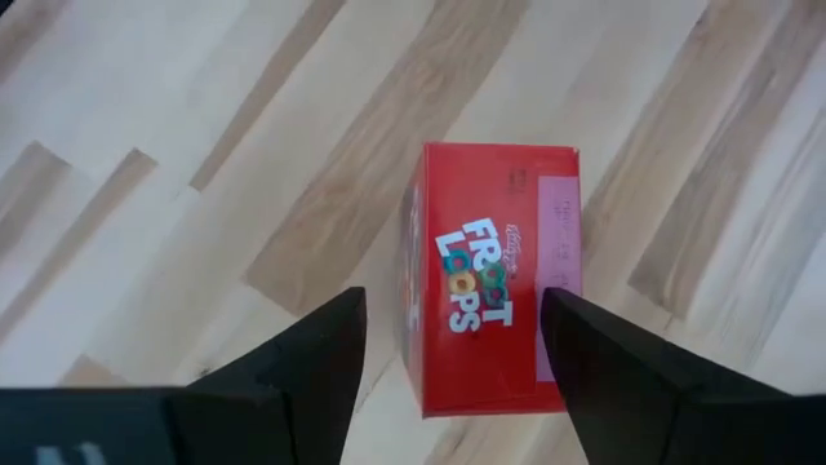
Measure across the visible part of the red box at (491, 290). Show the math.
Actual span ≈ 7.0 cm
Endpoints: (491, 145), (491, 412)
Span in the image = 412 - 145 = 267 px
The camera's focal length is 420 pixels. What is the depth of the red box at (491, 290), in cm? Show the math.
Depth = focal length · actual span / span in the image = 420 · 7.0 / 267 = 11.0 cm
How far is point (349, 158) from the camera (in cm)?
23.1
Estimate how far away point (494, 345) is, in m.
0.108
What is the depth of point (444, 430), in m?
0.221
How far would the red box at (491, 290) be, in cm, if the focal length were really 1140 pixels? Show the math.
Depth = focal length · actual span / span in the image = 1140 · 7.0 / 267 = 29.9 cm
